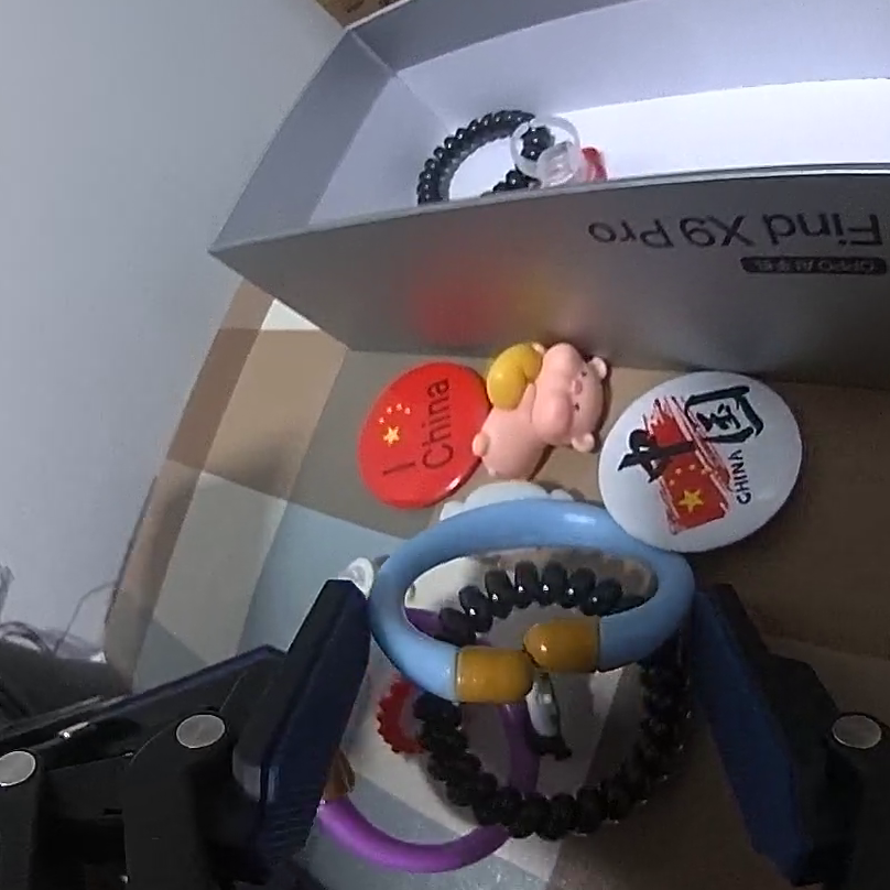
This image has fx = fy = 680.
[request] Would panning the wrist camera slightly right bring the white badge @ (699,462) nearer the image centre?
[reply] yes
[request] Placing cropped thumbnails of the small pink figurine @ (546,397) and the white badge @ (699,462) side by side in their original left-to-right order, which would be at the right end, the small pink figurine @ (546,397) or the white badge @ (699,462)?
[reply] the white badge
